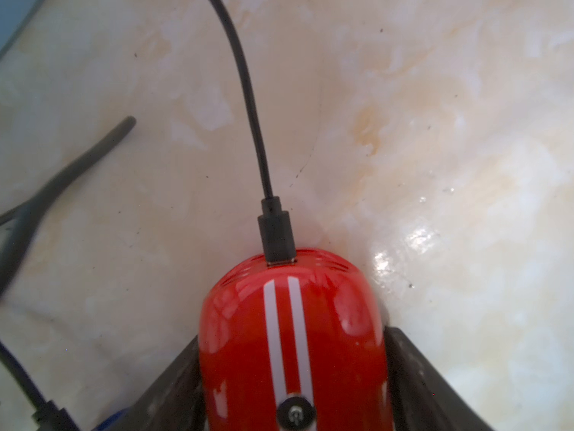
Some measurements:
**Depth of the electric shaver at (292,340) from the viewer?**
69 millimeters

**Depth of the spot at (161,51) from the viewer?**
88 millimeters

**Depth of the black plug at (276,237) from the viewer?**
80 millimeters

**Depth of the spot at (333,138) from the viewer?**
91 millimeters

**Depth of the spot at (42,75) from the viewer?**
90 millimeters

